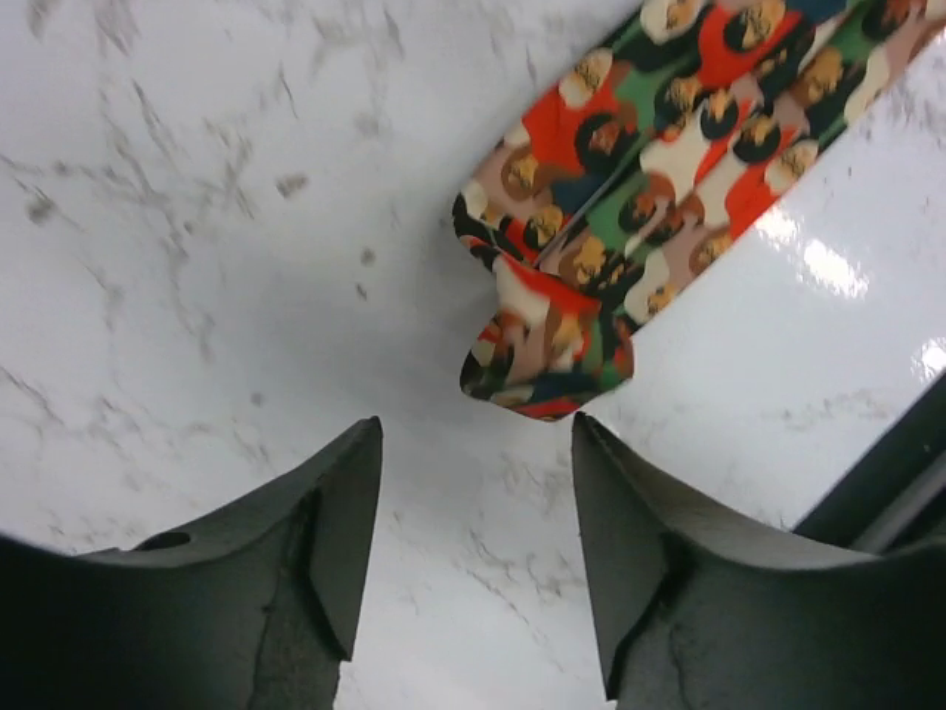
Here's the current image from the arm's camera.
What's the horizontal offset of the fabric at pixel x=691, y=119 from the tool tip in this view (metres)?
It comes to 0.067 m to the right.

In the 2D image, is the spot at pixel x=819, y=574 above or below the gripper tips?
In the 2D image, the spot at pixel x=819, y=574 is below the gripper tips.

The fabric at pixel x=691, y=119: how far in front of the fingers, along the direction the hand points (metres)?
0.090 m more.

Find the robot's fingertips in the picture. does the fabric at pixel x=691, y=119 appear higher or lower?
The fabric at pixel x=691, y=119 is higher in the picture.

